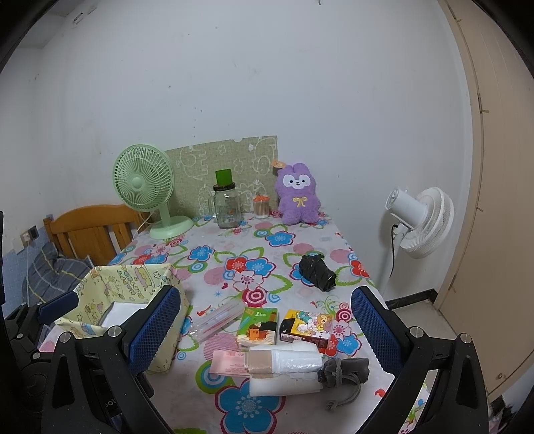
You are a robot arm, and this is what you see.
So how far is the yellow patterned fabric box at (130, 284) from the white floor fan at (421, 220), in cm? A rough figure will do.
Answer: Roughly 88 centimeters
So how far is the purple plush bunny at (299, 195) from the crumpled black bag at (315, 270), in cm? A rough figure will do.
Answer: Roughly 32 centimeters
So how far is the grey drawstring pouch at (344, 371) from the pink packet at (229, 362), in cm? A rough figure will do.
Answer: Roughly 15 centimeters
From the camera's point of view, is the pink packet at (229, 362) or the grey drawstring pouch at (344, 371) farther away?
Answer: The pink packet
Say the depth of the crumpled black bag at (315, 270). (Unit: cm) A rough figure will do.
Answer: Roughly 38 centimeters
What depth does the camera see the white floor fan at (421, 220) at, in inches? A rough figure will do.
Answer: Roughly 23 inches
